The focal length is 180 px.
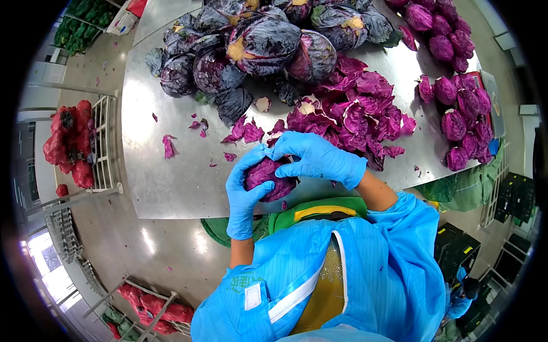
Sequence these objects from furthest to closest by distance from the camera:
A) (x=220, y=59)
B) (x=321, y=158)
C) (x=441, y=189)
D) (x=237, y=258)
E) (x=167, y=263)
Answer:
(x=167, y=263), (x=441, y=189), (x=237, y=258), (x=220, y=59), (x=321, y=158)

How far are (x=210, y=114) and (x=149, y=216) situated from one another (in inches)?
17.71

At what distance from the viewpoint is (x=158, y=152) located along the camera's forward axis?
0.46m

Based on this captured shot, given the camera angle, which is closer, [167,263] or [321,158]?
[321,158]

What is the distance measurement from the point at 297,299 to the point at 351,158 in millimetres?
222

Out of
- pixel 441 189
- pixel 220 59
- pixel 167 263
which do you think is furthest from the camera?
pixel 167 263

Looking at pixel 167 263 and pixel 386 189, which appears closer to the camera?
pixel 386 189

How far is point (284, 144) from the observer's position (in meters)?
0.29

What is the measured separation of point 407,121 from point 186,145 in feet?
2.11

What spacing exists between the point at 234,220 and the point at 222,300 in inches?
7.01

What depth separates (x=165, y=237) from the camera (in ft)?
4.67

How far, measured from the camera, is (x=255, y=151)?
1.137 ft

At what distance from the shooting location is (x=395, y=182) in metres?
0.43

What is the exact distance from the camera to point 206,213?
47.8 cm

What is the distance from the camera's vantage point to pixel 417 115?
0.40 meters

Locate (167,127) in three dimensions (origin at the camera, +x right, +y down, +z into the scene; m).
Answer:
(-0.345, -0.126, 0.454)

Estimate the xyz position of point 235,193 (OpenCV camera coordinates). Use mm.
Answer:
(-81, 48, 319)

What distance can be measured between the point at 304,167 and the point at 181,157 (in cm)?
37.5

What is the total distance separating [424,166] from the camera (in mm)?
415

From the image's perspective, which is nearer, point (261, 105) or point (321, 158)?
point (321, 158)

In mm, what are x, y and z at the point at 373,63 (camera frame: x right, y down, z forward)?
(277, -306, 392)

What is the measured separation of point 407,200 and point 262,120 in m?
0.38

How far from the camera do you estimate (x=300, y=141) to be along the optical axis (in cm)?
26.8
